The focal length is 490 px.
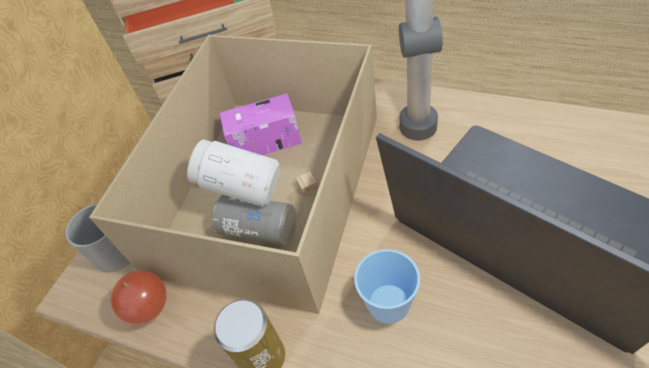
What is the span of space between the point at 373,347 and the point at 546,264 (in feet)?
0.827

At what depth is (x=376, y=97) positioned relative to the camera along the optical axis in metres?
0.976

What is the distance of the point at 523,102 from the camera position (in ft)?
3.003

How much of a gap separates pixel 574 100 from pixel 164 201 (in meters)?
1.586

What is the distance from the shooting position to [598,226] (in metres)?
0.728

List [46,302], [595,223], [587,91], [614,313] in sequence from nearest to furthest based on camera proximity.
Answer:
[614,313]
[595,223]
[46,302]
[587,91]

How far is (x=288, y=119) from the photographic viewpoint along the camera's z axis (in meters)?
0.868

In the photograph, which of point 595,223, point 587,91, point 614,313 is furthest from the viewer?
point 587,91

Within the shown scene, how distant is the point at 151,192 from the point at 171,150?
0.079m

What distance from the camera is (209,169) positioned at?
2.356ft

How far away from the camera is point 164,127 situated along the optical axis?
79.2 centimetres

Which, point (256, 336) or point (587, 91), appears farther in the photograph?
point (587, 91)

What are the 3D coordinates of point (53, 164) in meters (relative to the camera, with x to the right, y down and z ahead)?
(-0.643, -0.046, 1.170)

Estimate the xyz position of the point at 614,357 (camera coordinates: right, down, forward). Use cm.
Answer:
(36.9, 22.0, 62.7)

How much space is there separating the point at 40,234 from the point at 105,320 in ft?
1.795

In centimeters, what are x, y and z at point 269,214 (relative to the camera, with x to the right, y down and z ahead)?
(-8.3, 4.6, 75.3)

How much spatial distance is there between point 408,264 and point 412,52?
0.318 metres

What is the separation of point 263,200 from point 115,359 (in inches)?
39.92

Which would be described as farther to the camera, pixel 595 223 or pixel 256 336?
pixel 595 223

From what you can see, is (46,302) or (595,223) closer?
(595,223)

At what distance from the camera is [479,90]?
191.5 cm

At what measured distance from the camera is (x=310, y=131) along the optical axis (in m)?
0.940

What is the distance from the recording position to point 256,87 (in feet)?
3.137
